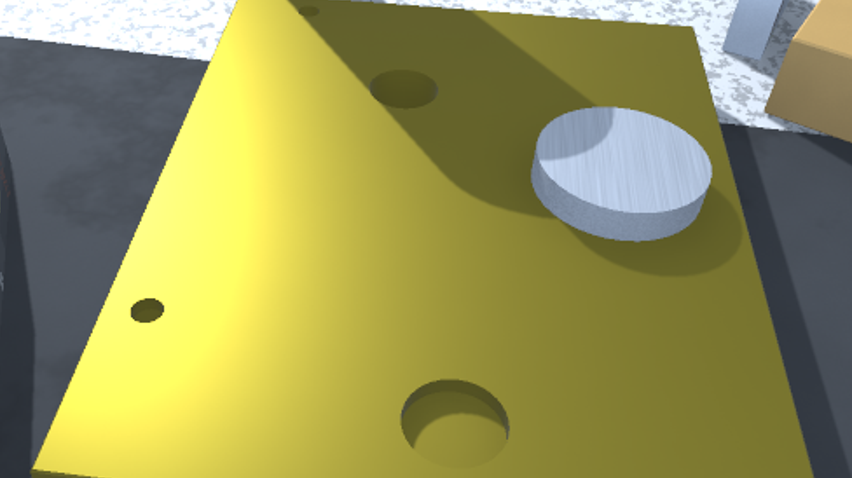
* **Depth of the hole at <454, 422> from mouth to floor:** 0.5 centimeters
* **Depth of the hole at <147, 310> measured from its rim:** 0.4 centimeters
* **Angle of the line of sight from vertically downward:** 47°
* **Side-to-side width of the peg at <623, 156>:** 4.8 centimeters
